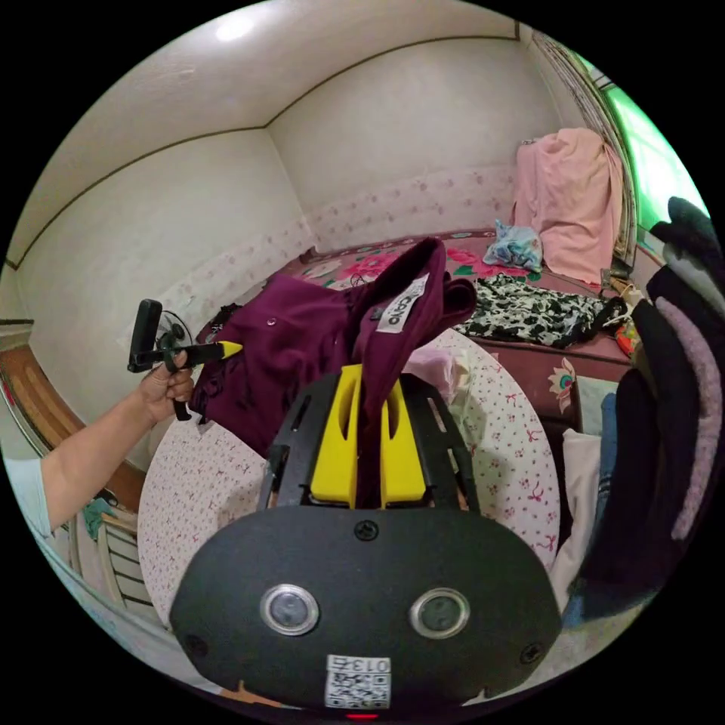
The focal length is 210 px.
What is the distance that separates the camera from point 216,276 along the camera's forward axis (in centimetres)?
173.8

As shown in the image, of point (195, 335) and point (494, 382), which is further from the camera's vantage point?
point (195, 335)

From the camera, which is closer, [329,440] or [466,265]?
[329,440]

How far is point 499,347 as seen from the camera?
569 mm

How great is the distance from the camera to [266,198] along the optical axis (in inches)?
75.09

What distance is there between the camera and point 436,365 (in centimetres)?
32.1

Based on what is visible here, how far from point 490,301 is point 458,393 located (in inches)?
23.32

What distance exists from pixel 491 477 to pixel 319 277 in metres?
1.917

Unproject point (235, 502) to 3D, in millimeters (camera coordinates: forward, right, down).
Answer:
(400, -317, 331)

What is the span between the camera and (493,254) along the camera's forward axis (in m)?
1.007

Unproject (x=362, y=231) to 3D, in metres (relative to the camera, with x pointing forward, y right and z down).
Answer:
(2.286, -0.017, -1.666)

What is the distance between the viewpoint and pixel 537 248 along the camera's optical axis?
84.6 cm

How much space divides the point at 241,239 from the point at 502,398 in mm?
2641

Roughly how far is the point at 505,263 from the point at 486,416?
1084mm

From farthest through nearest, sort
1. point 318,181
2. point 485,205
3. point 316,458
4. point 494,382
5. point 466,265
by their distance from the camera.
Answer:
point 318,181 > point 485,205 > point 466,265 > point 494,382 > point 316,458

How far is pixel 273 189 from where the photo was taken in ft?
6.351

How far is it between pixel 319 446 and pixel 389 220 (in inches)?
103.59

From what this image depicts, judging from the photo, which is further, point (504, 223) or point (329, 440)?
point (504, 223)

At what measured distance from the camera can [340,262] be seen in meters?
2.031

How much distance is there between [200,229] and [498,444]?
2651 millimetres

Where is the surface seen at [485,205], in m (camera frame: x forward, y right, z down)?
(1.492, 1.173, -1.566)

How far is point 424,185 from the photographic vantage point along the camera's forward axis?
1.612m

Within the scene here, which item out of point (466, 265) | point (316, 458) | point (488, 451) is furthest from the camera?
point (466, 265)
